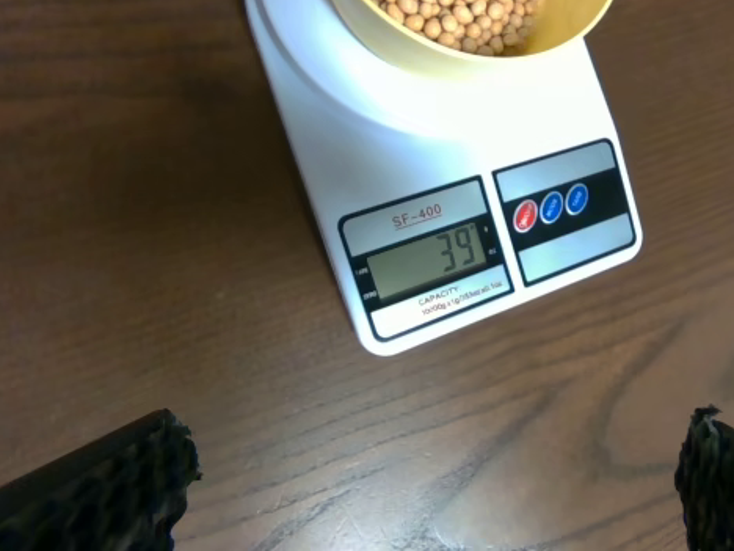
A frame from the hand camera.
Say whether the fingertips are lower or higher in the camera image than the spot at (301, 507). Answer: Higher
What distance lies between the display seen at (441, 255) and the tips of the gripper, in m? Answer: Roughly 0.134 metres
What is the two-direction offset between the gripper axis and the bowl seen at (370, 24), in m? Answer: 0.022 metres to the left, then 0.071 metres up
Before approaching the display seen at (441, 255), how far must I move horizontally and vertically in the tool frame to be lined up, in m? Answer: 0.001 metres to the right, then 0.020 metres down
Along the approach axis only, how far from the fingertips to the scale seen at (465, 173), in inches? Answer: Roughly 5.9 inches
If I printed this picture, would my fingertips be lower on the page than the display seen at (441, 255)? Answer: Yes
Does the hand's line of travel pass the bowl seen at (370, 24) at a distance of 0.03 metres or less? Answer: No
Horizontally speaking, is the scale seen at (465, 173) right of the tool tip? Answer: Yes
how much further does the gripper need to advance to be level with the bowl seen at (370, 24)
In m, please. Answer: Roughly 0.117 metres
